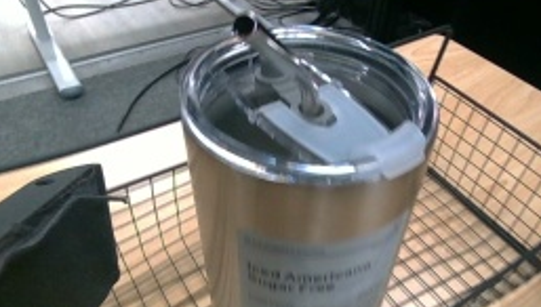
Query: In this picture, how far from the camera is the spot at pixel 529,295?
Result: 29.2 centimetres.
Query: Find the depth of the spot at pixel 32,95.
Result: 144.9 centimetres.
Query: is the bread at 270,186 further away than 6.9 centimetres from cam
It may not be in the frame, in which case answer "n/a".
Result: n/a
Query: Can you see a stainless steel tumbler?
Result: Yes.
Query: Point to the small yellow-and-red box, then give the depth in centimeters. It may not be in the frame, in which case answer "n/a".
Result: n/a
